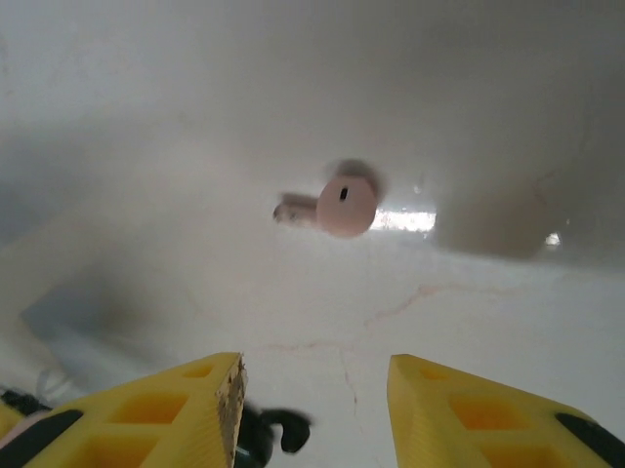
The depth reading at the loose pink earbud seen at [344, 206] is 10.2 cm.
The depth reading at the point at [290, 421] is 19.3 cm.
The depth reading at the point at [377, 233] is 11.1 cm.
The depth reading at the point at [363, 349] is 14.4 cm.
